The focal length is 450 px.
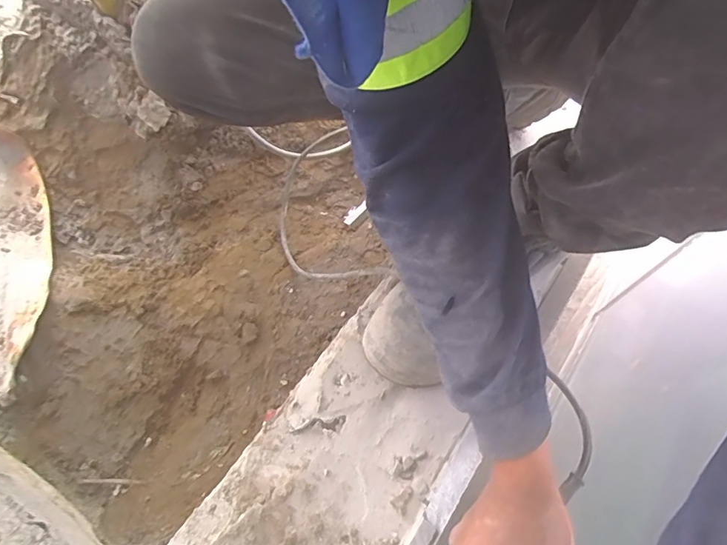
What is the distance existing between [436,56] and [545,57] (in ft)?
0.690

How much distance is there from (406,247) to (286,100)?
0.759 ft

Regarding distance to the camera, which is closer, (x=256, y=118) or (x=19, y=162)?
(x=256, y=118)

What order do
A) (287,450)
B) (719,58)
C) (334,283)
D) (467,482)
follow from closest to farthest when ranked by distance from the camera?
(719,58) < (467,482) < (287,450) < (334,283)

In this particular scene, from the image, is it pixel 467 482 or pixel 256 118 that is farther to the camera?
pixel 256 118

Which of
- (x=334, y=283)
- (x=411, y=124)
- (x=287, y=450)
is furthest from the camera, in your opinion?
(x=334, y=283)

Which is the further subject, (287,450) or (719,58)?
(287,450)

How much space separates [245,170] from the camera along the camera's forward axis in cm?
70.4

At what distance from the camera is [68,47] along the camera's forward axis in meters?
0.651

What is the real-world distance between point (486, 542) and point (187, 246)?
535 mm

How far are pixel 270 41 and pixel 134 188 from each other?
386mm

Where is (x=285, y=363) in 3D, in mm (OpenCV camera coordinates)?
(-97, 115, 575)

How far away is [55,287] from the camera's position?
1.977 ft

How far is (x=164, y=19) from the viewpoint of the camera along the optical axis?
0.402m

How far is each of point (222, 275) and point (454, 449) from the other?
388mm

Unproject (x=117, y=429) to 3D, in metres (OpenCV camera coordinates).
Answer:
(-0.288, 0.185, 0.544)

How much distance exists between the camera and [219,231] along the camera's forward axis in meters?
0.678

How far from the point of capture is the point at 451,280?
28.9 centimetres

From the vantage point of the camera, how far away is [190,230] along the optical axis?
0.670 m

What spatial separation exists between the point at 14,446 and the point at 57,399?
59mm

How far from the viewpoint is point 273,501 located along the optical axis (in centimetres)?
39.5

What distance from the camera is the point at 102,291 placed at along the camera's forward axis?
0.610m

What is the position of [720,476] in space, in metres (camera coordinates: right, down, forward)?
(0.191, 0.109, 0.235)
